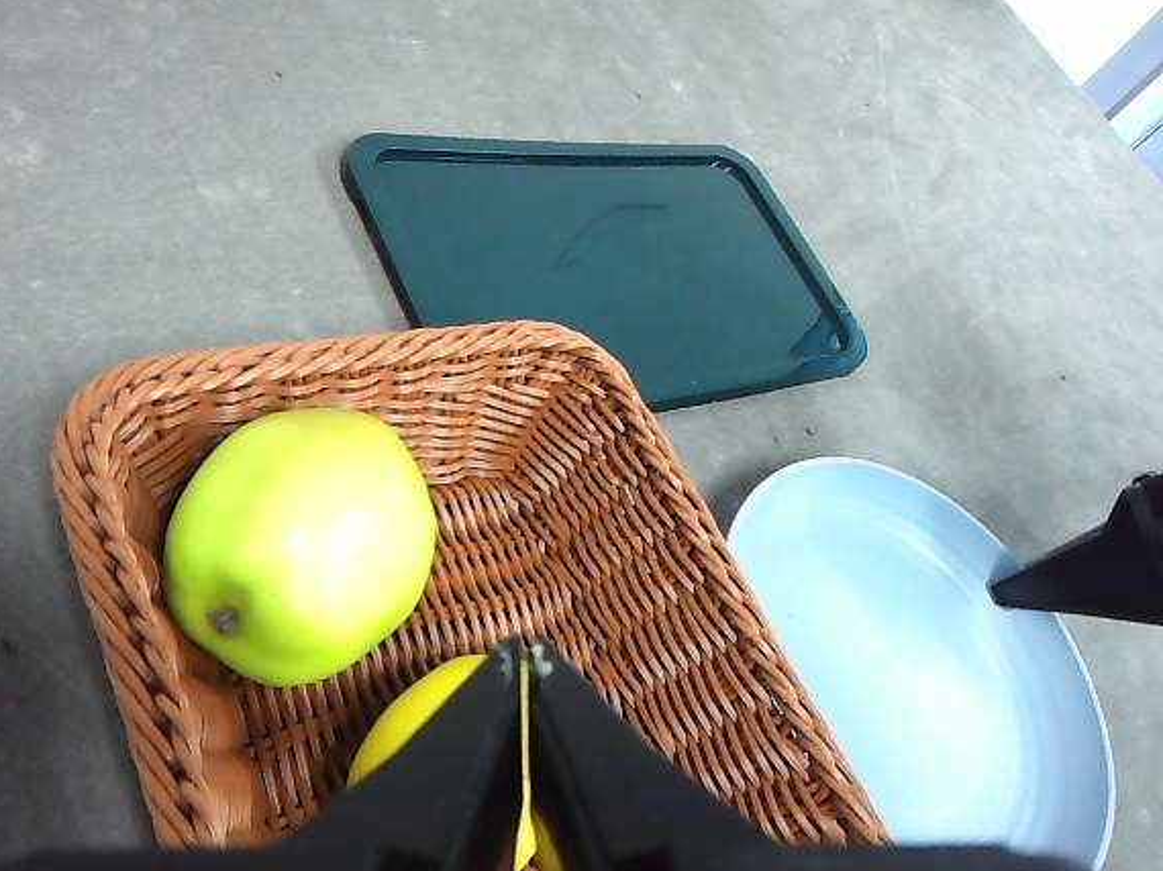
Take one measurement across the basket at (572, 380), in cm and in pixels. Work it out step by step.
Actual span ~ 20.4 cm
Edge pixels: (81, 585), (746, 579)
Apparent span = sqrt((746 - 81)**2 + (585 - 579)**2) = 665 px
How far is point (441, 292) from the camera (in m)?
0.41
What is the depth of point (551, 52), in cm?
55.7
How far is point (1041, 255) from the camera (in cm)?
69.0
